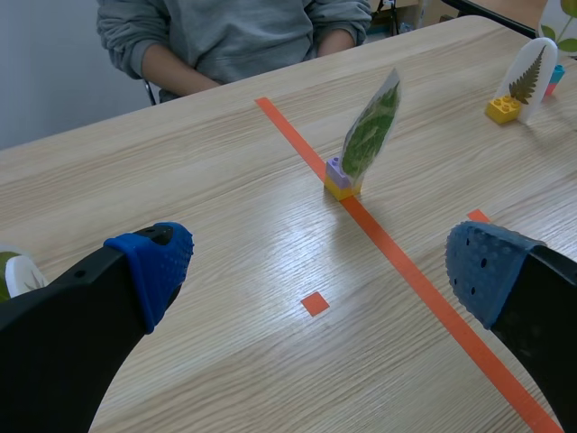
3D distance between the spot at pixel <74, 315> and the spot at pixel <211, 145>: 429 mm.
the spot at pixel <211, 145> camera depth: 477 mm.
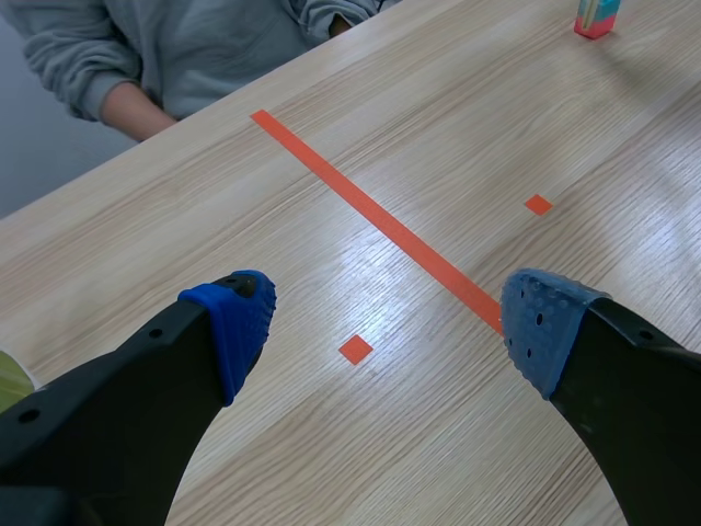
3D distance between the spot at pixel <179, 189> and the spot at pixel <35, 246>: 161 mm.
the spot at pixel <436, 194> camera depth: 421 mm.
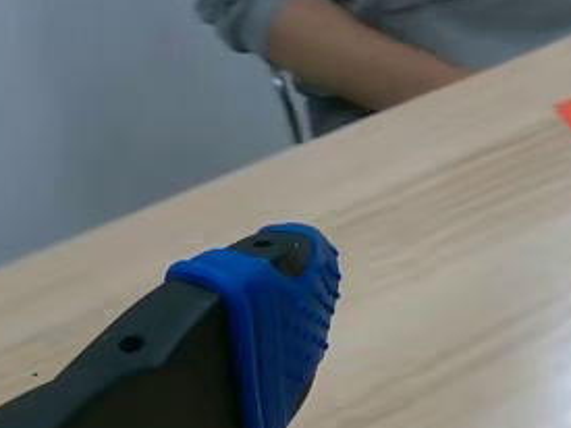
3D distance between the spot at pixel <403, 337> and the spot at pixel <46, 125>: 797 mm.
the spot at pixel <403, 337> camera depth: 399 mm.
